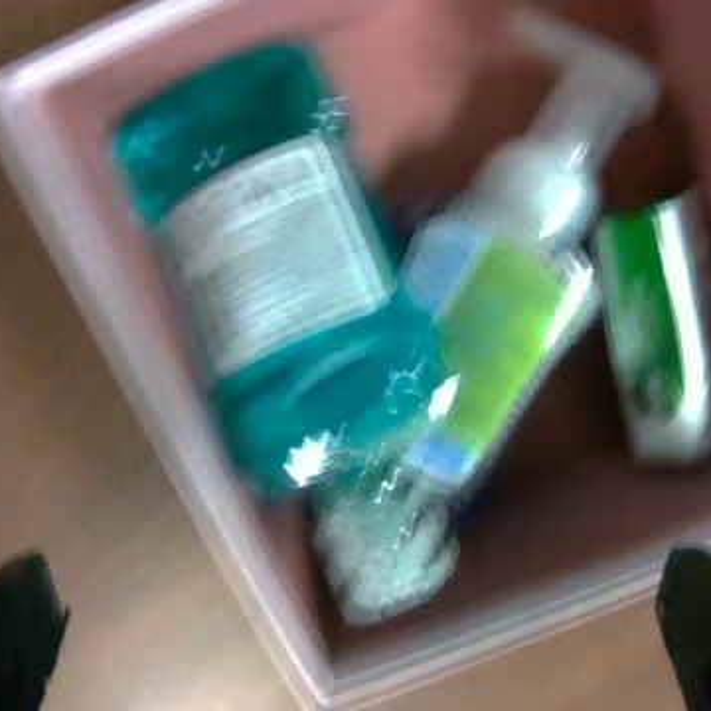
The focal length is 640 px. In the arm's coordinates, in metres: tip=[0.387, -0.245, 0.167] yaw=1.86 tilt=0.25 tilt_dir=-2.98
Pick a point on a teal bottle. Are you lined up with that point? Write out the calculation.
Teal bottle: at (257, 210)
Going straight down, the gripper lands at: (356, 407)
Gap right in the image ≈ -0.030 m
Gap up in the image ≈ 0.056 m
Image right, in the arm's axes = (cos(yaw), sin(yaw)) = (cos(1.86), sin(1.86)) = (-0.285, 0.958)
Image up, in the arm's axes = (-sin(yaw), cos(yaw)) = (-0.958, -0.285)
Move = gap right · image right + gap up · image up = -0.030 · (-0.285, 0.958) + 0.056 · (-0.958, -0.285) = (-0.045, -0.045) m
Target = tip + move = (0.387, -0.245) + (-0.045, -0.045) = (0.342, -0.290) m
Distance to move = √((-0.045)² + (-0.045)²) = 0.064 m
Lined up (within 0.02 m)? 0.064 ≥ 0.02, so no
